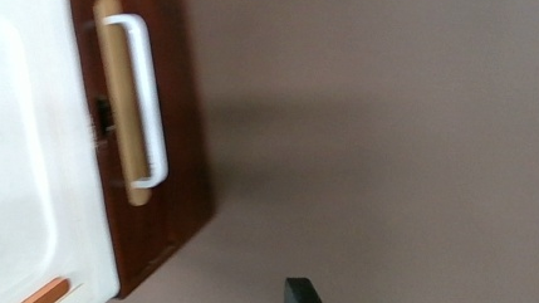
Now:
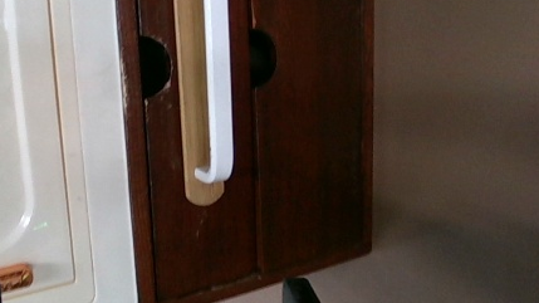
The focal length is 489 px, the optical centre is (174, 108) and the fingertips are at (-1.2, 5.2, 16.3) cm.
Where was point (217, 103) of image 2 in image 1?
[154, 132]
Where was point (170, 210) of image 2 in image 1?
[123, 214]
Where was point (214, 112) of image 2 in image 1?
[154, 138]
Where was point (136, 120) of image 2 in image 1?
[102, 155]
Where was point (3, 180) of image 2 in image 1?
[34, 219]
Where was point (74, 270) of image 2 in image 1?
[83, 274]
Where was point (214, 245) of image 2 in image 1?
[147, 232]
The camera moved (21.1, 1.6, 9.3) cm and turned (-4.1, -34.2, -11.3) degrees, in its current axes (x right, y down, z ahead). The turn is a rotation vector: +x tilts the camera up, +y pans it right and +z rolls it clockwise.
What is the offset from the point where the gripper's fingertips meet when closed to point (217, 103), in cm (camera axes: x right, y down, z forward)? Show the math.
In image 1: (154, 132)
Lens distortion: small
Corrected for the turn = (154, 132) rotated by (4.1, 34.2, 11.3) degrees = (474, 125)
Disparity in x = 474 − 217 = 257 px
Pixels from centre = 474 − 174 = 300 px
Depth = (focal length × move right − pixels from centre × move ahead) / disparity = (489 × 21.1 − 300 × 9.3) / 257 = (10317.9 − 2790) / 257 = 7527.9 / 257 = 29.3 cm
Right of the camera = (x − centre x) × depth / focal length = (217 − 174) × 29.3 / 489 = 2.6 cm
Down from the camera = (y − centre y) × depth / focal length = (103 − 108) × 29.3 / 489 = -0.3 cm
Offset = (right, down, depth) − fingertips = (2.6, -0.3, 29.3) − (-1.2, 5.2, 16.3) = (3.8, -5.5, 13.0) cm
Is that point where the fingertips would close? no
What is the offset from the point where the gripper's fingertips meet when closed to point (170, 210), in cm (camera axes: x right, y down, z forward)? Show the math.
In image 1: (123, 214)
Lens distortion: small
Corrected for the turn = (123, 214) rotated by (4.1, 34.2, 11.3) degrees = (413, 205)
Disparity in x = 413 − 170 = 243 px
Pixels from centre = 413 − 174 = 239 px
Depth = (focal length × move right − pixels from centre × move ahead) / disparity = (489 × 21.1 − 239 × 9.3) / 243 = (10317.9 − 2222.7) / 243 = 8095.2 / 243 = 33.3 cm
Right of the camera = (x − centre x) × depth / focal length = (170 − 174) × 33.3 / 489 = -0.3 cm
Down from the camera = (y − centre y) × depth / focal length = (210 − 108) × 33.3 / 489 = 6.9 cm
Offset = (right, down, depth) − fingertips = (-0.3, 6.9, 33.3) − (-1.2, 5.2, 16.3) = (0.9, 1.7, 17.0) cm
Is that point where the fingertips would close? no
